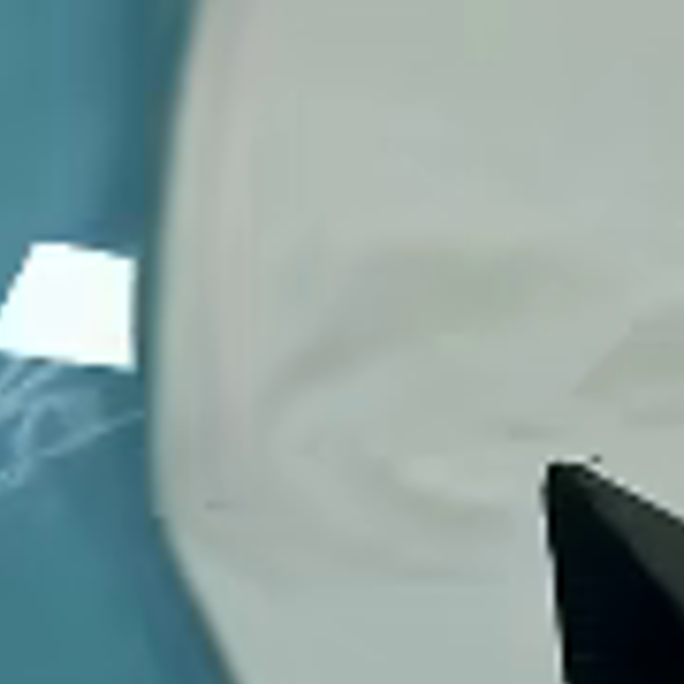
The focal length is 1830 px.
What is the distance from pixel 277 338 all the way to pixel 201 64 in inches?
2.00

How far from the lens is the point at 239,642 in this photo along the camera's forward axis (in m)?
0.31

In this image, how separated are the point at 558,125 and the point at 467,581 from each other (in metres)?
0.09

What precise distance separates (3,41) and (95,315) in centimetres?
4.7

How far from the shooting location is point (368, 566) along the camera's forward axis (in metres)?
0.31

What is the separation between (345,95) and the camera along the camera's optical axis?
0.24m

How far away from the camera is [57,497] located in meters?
0.27

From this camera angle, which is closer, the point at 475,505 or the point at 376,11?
the point at 376,11

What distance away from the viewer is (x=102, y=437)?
0.26 metres

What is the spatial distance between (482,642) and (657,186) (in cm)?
9.8

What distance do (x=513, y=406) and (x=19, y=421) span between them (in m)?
0.08

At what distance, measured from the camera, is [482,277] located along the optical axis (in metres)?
0.27

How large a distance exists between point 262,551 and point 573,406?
0.06m

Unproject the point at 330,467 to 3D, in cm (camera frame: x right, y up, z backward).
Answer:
(-0.2, -2.0, -28.7)

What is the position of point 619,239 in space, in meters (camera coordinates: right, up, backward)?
(0.042, 0.016, -0.280)

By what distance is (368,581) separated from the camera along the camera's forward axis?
1.013 feet

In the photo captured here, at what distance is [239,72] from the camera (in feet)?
0.76

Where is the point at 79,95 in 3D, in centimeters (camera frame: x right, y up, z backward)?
(-3.3, 3.1, -22.5)

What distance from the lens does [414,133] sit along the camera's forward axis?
250mm

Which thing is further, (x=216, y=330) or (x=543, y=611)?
(x=543, y=611)
